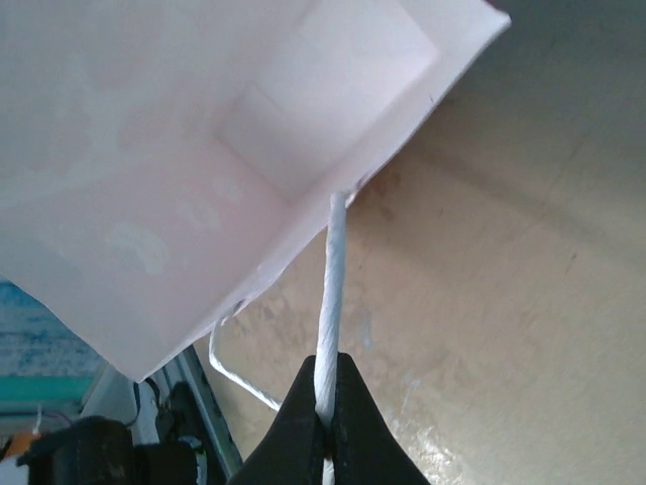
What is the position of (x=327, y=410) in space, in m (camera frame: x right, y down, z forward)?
(0.001, 0.030, 0.070)

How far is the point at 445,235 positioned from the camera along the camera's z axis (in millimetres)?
292

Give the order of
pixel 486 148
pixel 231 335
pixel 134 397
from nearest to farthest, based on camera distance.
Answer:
pixel 486 148
pixel 231 335
pixel 134 397

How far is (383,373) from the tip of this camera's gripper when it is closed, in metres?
0.22

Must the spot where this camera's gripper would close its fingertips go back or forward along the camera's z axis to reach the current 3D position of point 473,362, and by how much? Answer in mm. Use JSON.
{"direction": "forward", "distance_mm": 158}

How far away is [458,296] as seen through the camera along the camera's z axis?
27.2 cm

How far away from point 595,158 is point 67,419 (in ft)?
2.54

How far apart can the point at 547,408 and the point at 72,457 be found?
0.35m

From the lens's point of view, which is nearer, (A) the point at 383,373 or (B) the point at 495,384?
(B) the point at 495,384

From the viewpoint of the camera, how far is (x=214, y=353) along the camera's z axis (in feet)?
1.41

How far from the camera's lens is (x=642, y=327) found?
0.20m

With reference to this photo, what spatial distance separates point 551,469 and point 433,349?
9.2 centimetres

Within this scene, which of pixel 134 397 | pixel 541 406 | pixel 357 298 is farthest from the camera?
pixel 134 397

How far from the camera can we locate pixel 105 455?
1.068 feet

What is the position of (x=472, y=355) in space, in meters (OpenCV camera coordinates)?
(0.097, 0.074, 0.255)

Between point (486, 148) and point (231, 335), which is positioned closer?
point (486, 148)

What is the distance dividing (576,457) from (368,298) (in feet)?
0.55

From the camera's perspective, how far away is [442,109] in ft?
1.06

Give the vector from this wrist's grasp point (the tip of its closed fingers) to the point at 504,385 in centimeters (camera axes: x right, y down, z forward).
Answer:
(10.8, 5.5, 14.2)

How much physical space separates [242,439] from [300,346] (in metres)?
0.11

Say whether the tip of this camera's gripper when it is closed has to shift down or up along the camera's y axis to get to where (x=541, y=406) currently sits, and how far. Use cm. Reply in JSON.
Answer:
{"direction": "down", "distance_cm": 6.1}

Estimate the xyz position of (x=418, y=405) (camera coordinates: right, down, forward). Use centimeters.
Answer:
(6.5, 11.4, 27.1)

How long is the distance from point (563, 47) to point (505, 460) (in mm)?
269

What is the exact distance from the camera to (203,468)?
1.259 ft

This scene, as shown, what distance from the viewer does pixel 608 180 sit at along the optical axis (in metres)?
0.23

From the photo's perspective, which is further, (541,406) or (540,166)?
(540,166)

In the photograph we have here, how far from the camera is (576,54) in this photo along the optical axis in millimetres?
261
